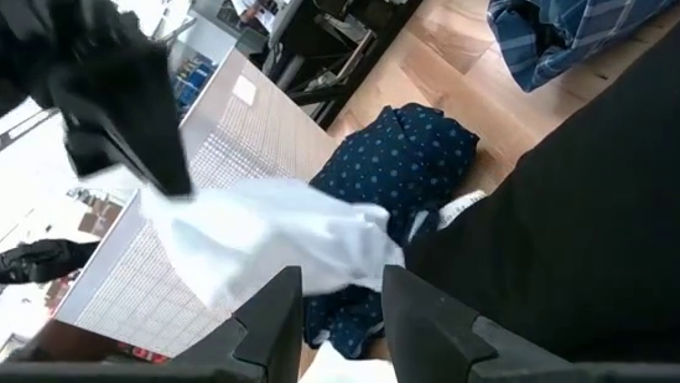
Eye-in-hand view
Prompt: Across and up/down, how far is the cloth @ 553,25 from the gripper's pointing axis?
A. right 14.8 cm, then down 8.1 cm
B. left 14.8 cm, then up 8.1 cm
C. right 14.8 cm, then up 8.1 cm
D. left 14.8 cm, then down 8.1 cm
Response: C

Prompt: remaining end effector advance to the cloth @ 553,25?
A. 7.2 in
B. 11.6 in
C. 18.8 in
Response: A

